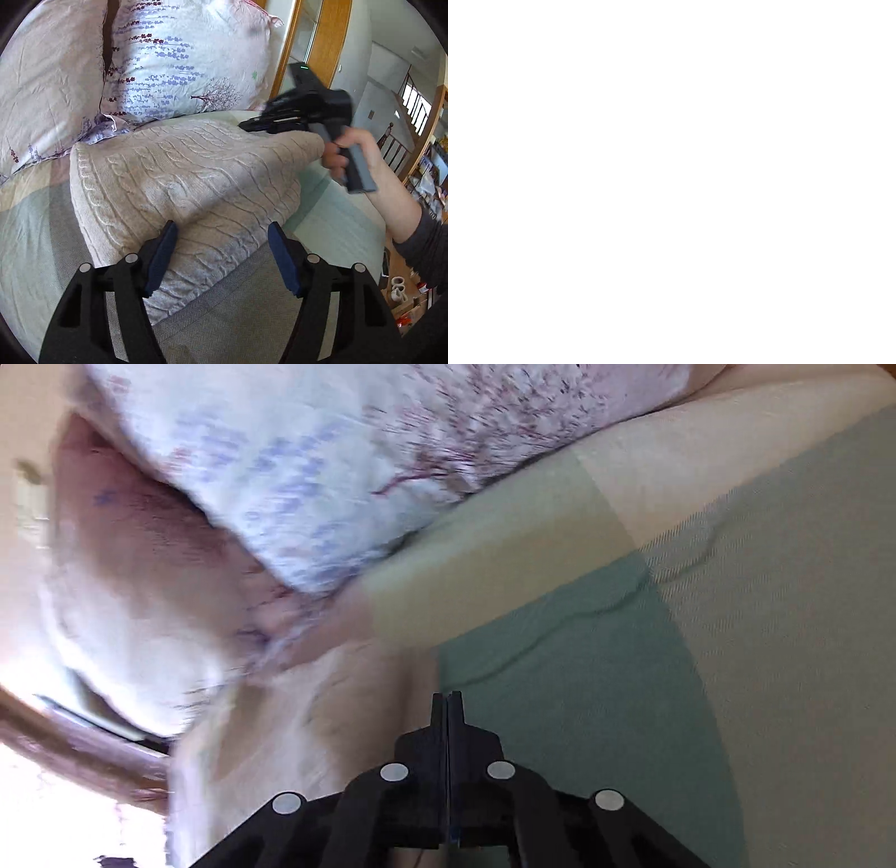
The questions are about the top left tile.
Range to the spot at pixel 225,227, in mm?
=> 130mm
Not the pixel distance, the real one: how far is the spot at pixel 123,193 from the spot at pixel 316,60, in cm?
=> 184.0cm
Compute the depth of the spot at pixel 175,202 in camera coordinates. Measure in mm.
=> 122mm
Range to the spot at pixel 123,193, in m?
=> 0.113m
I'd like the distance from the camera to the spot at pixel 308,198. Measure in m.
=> 0.241m
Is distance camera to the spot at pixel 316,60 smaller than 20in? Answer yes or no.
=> no
